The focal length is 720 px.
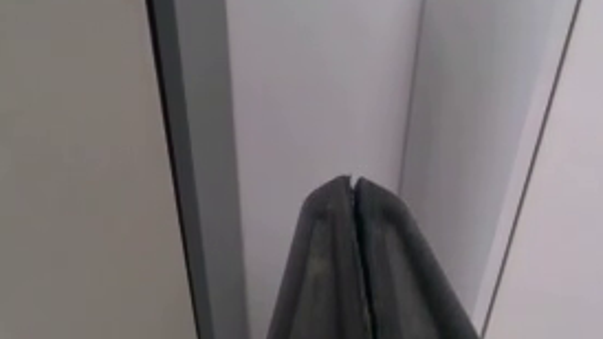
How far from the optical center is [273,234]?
834mm

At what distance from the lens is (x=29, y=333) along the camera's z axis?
484 mm

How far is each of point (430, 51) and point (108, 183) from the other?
32.1 cm

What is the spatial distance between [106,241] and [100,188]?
0.040 meters

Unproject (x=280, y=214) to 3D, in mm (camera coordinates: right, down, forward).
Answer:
(-24, 51, 813)

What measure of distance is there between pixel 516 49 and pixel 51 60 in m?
0.235

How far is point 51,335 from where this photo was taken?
48.5 cm

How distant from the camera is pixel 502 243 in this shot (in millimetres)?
429

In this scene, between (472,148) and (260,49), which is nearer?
(472,148)

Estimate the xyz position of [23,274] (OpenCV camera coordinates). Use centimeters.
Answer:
(-17.4, 6.6, 44.8)

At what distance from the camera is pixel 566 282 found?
0.459 m

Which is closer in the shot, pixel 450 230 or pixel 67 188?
pixel 67 188

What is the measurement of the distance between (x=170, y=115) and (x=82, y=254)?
121 mm

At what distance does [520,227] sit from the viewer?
0.420 metres

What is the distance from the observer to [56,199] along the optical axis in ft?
1.340

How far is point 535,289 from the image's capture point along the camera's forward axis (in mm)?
461

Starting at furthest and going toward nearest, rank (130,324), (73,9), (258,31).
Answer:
(258,31)
(130,324)
(73,9)

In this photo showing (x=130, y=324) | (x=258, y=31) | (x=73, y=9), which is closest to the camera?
(x=73, y=9)

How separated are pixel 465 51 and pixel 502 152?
11.2cm

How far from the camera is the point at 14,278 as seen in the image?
451 mm

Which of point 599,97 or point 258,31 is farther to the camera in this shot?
point 258,31

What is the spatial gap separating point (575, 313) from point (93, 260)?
316 millimetres

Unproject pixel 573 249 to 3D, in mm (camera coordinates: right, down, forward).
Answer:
(165, 49, 441)
